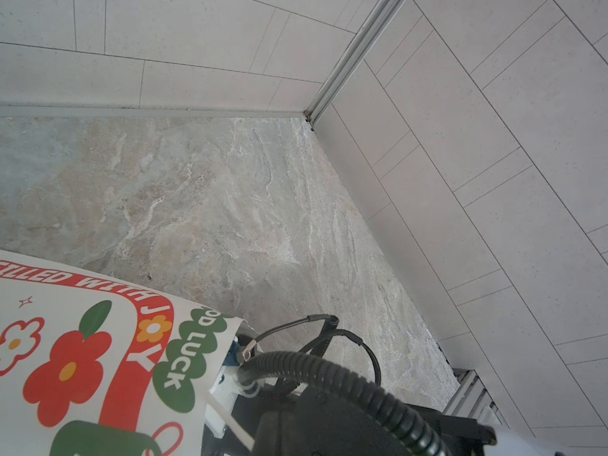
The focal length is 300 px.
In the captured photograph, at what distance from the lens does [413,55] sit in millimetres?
686

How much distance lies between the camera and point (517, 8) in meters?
0.572

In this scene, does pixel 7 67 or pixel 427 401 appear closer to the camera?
pixel 7 67

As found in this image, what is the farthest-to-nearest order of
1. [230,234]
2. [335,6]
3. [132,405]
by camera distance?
[335,6] → [230,234] → [132,405]

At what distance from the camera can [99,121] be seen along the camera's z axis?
46.4 centimetres

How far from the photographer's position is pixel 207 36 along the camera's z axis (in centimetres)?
52.2

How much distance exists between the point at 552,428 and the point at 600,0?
0.714 m

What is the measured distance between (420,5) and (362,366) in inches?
26.54

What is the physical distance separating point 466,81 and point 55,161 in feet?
2.371

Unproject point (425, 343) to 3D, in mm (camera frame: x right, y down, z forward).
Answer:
(264, 242, 660)

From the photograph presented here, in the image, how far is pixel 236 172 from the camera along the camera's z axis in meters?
0.581

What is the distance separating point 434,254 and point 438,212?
0.093 m

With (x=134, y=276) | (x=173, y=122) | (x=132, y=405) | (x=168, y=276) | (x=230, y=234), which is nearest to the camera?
(x=132, y=405)

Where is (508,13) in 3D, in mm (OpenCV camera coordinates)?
(344, -338, 580)

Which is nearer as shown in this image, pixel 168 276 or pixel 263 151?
pixel 168 276

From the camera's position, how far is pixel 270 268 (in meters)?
0.515

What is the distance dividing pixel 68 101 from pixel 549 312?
927 mm

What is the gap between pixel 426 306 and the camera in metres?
0.761

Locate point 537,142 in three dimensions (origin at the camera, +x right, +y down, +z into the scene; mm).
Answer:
(407, -135, 580)

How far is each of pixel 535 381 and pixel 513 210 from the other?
1.108ft

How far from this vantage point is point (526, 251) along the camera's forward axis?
61.4cm

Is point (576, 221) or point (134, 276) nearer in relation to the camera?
point (134, 276)

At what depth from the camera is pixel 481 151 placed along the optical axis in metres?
0.636
